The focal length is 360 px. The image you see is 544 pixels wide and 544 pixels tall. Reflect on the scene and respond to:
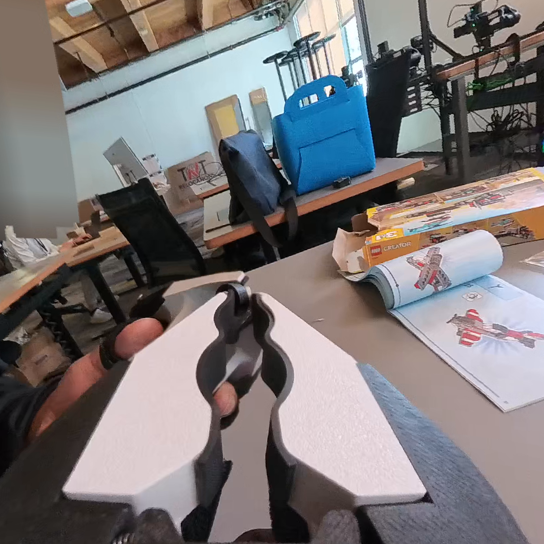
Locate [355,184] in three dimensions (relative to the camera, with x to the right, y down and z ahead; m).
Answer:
(0.262, -0.266, 1.238)

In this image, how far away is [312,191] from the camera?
4.517ft

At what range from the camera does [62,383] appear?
221mm

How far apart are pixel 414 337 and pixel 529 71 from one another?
111.45 inches

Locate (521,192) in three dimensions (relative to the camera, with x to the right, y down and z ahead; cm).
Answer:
(35.1, -10.5, 56.1)

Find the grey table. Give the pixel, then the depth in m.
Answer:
(517,477), 0.227 m

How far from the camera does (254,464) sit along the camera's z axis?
29.4 cm

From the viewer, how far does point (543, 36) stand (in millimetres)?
2567

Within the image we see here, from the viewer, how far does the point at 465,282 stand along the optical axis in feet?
1.50

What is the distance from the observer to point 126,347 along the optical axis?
0.595 ft

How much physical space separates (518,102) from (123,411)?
11.528ft

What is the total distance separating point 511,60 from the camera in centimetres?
261.6

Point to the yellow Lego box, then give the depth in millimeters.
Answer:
[479,217], 528 millimeters

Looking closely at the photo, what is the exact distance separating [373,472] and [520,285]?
0.45 metres

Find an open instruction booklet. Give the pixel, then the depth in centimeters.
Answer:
(507, 332), 36.1 centimeters

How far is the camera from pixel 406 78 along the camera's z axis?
1434 millimetres
